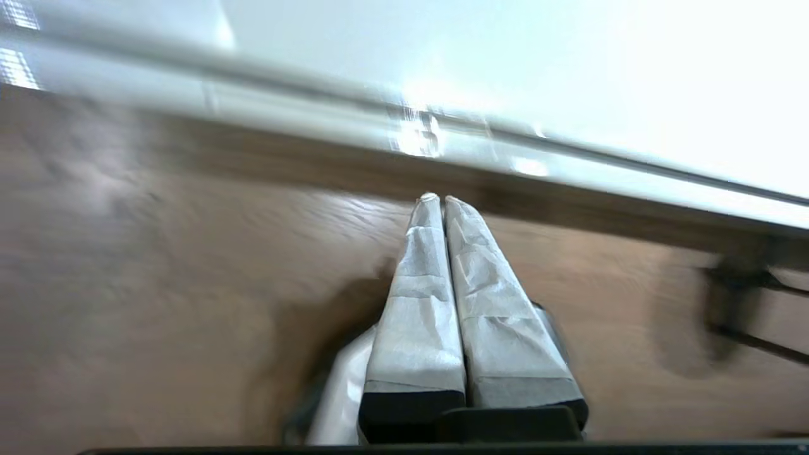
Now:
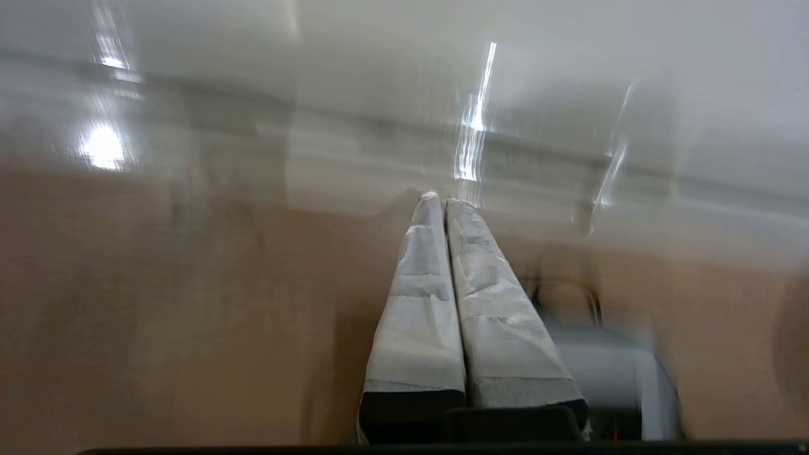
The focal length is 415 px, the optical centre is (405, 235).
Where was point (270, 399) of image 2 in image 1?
[201, 411]
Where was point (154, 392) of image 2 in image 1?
[76, 412]
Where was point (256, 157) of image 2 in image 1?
[192, 177]
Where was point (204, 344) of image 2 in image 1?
[134, 359]
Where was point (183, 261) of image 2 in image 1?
[115, 277]
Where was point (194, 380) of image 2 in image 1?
[121, 397]
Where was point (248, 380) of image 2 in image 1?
[178, 393]
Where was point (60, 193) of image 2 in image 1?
out of view
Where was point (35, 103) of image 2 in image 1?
out of view
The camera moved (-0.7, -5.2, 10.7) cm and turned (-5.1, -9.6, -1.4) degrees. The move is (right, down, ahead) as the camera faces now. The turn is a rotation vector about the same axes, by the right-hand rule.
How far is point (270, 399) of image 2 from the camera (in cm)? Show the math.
In image 1: (201, 411)
Lens distortion: small
Corrected for the turn = (201, 411) rotated by (5.1, 9.6, 1.4) degrees = (283, 356)
Parallax in y = 356 - 399 = -43 px
Pixels from centre = 356 - 235 = 121 px
Depth = (focal length * move down - pixels from centre * move ahead) / parallax = (415 * (-5.2) - 121 * 10.7) / (-43) = (-2158 - 1294.7) / (-43) = -3452.7 / (-43) = 80.3 cm
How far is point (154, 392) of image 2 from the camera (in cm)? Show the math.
In image 1: (76, 412)
Lens distortion: small
Corrected for the turn = (76, 412) rotated by (5.1, 9.6, 1.4) degrees = (181, 348)
Parallax in y = 348 - 392 = -44 px
Pixels from centre = 348 - 235 = 113 px
Depth = (focal length * move down - pixels from centre * move ahead) / parallax = (415 * (-5.2) - 113 * 10.7) / (-44) = (-2158 - 1209.1) / (-44) = -3367.1 / (-44) = 76.5 cm
